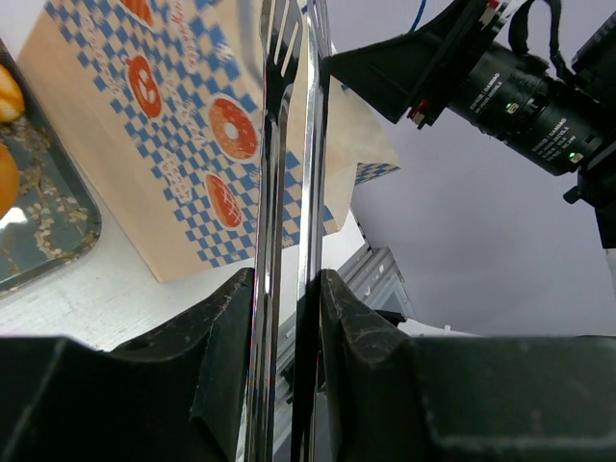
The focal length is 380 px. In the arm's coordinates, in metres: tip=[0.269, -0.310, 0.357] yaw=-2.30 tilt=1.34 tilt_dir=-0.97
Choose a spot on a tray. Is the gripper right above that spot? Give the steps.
Tray: at (52, 223)
Spot straight below the gripper: (48, 332)
Gap right in the picture ≈ -0.021 m
Gap up in the picture ≈ 0.107 m
Picture right, in the arm's axes = (cos(yaw), sin(yaw)) = (cos(-2.30), sin(-2.30)) = (-0.666, -0.746)
Picture up, in the arm's axes = (-sin(yaw), cos(yaw)) = (0.746, -0.666)
Move = gap right × picture right + gap up × picture up = -0.021 × (-0.666, -0.746) + 0.107 × (0.746, -0.666) = (0.094, -0.056) m
Target = tip + move = (0.269, -0.310) + (0.094, -0.056) = (0.363, -0.366) m
Distance to move = √(0.094² + (-0.056)²) = 0.109 m
Lined up (within 0.02 m)? 0.109 ≥ 0.02, so no
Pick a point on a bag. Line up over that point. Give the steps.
Bag: at (146, 91)
Spot straight below the gripper: (48, 332)
Gap right in the picture ≈ -0.012 m (as if seen from straight overhead; perspective puts the point's pixel right of the landing spot)
Gap up in the picture ≈ 0.178 m
Picture right, in the arm's axes = (cos(yaw), sin(yaw)) = (cos(-2.30), sin(-2.30)) = (-0.666, -0.746)
Picture up, in the arm's axes = (-sin(yaw), cos(yaw)) = (0.746, -0.666)
Move = gap right × picture right + gap up × picture up = -0.012 × (-0.666, -0.746) + 0.178 × (0.746, -0.666) = (0.141, -0.110) m
Target = tip + move = (0.269, -0.310) + (0.141, -0.110) = (0.410, -0.420) m
Distance to move = √(0.141² + (-0.110)²) = 0.179 m
Already lined up (within 0.02 m)? 0.179 ≥ 0.02, so no
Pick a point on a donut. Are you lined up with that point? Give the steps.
Donut: at (234, 130)
Spot straight below the gripper: (48, 332)
Gap right in the picture ≈ 0.028 m
Gap up in the picture ≈ 0.125 m
Picture right, in the arm's axes = (cos(yaw), sin(yaw)) = (cos(-2.30), sin(-2.30)) = (-0.666, -0.746)
Picture up, in the arm's axes = (-sin(yaw), cos(yaw)) = (0.746, -0.666)
Move = gap right × picture right + gap up × picture up = 0.028 × (-0.666, -0.746) + 0.125 × (0.746, -0.666) = (0.075, -0.104) m
Target = tip + move = (0.269, -0.310) + (0.075, -0.104) = (0.344, -0.414) m
Distance to move = √(0.075² + (-0.104)²) = 0.128 m
Lined up (within 0.02 m)? 0.128 ≥ 0.02, so no
